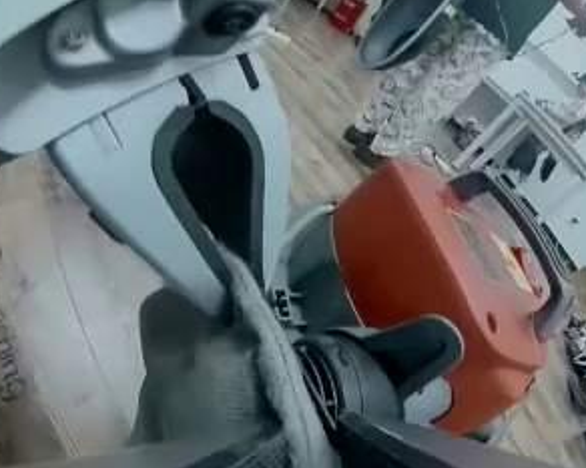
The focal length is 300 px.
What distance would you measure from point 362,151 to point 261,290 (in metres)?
1.237

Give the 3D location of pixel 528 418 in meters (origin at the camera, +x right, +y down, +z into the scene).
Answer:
(0.849, 0.656, 0.789)

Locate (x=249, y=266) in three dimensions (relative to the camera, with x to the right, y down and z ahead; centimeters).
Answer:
(-2.1, 1.5, 14.8)

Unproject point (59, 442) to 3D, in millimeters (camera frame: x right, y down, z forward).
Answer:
(-319, 264, 298)

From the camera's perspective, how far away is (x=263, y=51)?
1648 millimetres

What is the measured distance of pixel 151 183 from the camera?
108 millimetres

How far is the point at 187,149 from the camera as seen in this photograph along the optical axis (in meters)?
0.154

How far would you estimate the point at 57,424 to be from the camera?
12.25 inches

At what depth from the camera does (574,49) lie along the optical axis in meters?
2.428

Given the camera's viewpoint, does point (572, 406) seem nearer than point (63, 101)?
No

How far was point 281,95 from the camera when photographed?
4.368ft

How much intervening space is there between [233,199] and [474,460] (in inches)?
5.72

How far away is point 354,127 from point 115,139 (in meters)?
1.349

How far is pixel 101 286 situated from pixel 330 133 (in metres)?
1.105

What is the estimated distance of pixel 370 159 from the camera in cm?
127.6

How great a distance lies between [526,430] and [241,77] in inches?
49.93

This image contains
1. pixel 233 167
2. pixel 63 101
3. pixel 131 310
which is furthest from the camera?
pixel 131 310

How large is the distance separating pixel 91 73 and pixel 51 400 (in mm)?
452

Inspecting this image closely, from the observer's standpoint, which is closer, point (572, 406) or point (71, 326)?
point (71, 326)

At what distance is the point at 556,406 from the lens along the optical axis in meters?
0.927

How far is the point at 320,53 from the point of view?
7.628 ft

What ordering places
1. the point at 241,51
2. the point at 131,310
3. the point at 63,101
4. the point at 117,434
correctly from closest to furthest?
1. the point at 63,101
2. the point at 241,51
3. the point at 117,434
4. the point at 131,310

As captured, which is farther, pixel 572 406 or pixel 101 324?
pixel 572 406
